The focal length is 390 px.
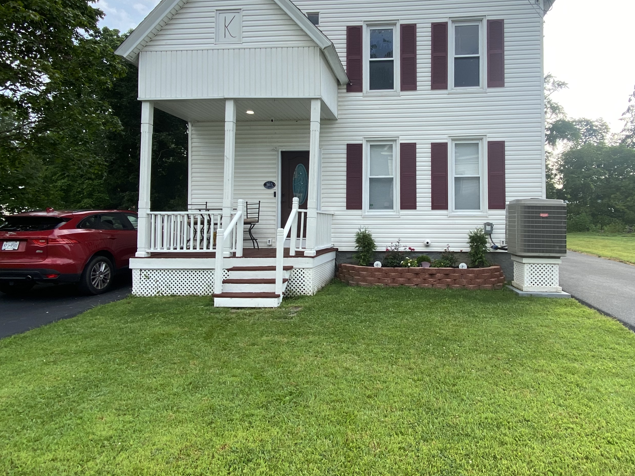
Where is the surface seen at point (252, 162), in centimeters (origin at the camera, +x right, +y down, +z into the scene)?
(-140, -182, 919)

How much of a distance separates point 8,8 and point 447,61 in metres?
8.98

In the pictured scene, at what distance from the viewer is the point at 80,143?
10.9 meters

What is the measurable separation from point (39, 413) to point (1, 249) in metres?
5.17

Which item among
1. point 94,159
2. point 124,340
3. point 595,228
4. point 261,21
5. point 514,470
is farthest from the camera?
point 595,228

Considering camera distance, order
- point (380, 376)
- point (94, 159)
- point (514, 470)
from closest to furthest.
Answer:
point (514, 470) < point (380, 376) < point (94, 159)

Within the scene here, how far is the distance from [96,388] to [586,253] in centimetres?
1756

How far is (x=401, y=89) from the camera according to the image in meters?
8.39

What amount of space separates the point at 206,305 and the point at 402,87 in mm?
6083

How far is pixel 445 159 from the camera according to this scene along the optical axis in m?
8.21

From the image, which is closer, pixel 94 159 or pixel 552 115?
pixel 94 159

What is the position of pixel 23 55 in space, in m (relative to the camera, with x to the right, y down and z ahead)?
(-6.08, -3.96, 8.90)

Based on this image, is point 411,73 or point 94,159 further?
point 94,159

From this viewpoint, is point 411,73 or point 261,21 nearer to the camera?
point 261,21

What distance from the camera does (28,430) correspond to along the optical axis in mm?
3127

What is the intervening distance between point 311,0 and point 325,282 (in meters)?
6.53

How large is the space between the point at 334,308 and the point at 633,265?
11258mm

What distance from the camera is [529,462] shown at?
88.3 inches

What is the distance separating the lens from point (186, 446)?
275cm

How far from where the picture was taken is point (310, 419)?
295 centimetres

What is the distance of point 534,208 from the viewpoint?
6636 millimetres

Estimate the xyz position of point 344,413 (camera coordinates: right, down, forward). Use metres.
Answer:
(0.25, 1.28, 3.00)

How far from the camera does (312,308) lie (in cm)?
620
